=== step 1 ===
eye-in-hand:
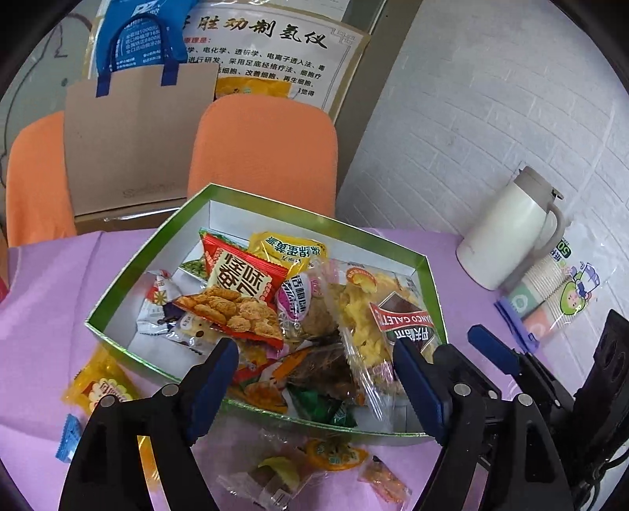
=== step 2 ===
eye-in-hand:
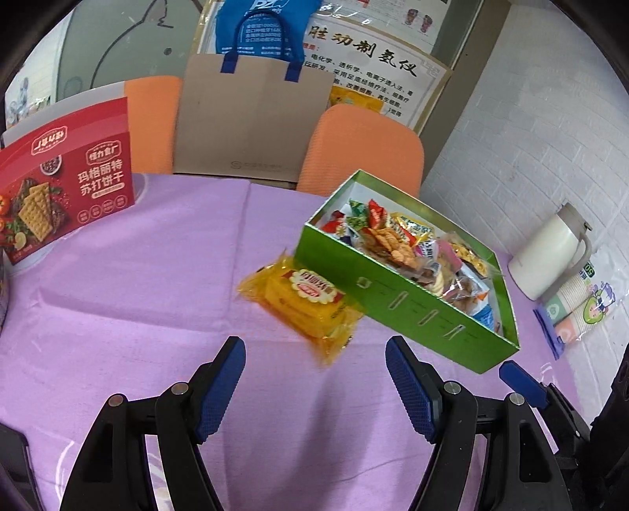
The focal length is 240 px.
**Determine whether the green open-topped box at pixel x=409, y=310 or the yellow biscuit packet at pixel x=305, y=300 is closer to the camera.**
the yellow biscuit packet

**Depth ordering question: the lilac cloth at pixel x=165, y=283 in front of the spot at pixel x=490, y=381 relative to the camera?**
yes

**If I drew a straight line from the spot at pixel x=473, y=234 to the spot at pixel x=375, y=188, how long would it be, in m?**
0.594 m

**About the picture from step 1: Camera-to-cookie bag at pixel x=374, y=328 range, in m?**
0.148 m

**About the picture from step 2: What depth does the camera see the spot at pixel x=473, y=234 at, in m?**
0.727 m

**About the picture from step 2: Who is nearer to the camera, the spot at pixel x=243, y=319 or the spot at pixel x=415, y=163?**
the spot at pixel x=243, y=319

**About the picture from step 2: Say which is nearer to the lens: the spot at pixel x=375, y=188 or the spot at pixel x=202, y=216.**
the spot at pixel x=202, y=216

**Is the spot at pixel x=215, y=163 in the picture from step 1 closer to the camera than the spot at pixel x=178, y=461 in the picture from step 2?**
no

